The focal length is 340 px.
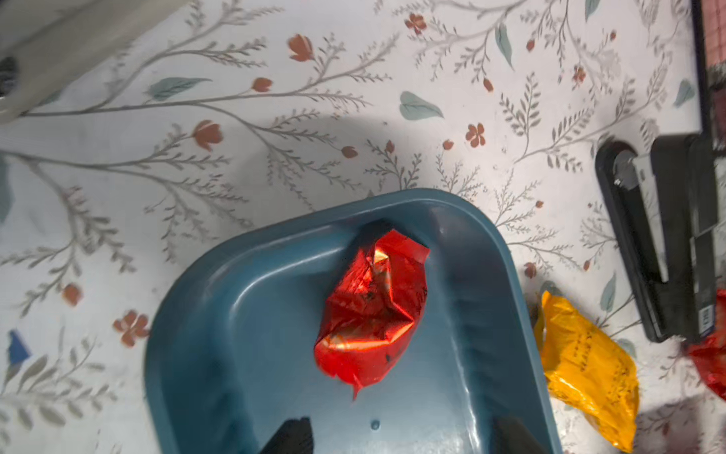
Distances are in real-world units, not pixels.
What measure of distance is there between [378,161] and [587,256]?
178 mm

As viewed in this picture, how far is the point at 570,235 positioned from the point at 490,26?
0.159 metres

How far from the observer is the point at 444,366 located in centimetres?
21.6

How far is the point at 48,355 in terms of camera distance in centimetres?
18.2

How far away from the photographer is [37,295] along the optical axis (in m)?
0.183

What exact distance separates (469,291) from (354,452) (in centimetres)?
11.7

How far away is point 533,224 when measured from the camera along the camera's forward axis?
240 mm

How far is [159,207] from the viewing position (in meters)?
0.197

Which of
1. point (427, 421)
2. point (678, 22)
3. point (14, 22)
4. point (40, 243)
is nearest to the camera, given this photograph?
point (14, 22)

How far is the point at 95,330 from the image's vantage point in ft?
0.612

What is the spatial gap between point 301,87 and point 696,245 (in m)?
0.282

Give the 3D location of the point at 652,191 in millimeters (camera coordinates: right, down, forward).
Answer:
(220, -26, 235)

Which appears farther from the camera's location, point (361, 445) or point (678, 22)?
point (678, 22)

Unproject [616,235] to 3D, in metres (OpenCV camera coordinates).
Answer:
(0.206, 0.006, 0.253)

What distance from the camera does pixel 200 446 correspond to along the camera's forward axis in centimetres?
14.7

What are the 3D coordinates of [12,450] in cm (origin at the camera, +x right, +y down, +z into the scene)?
(-16.9, 10.2, 17.6)

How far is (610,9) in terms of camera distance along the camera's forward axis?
26.9 centimetres

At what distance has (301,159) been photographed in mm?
213

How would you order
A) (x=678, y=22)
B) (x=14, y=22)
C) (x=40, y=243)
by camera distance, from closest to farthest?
(x=14, y=22) < (x=40, y=243) < (x=678, y=22)

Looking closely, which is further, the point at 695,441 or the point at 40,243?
the point at 695,441

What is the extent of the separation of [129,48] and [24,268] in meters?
0.118

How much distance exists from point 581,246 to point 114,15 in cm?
32.4

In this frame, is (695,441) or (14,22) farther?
(695,441)
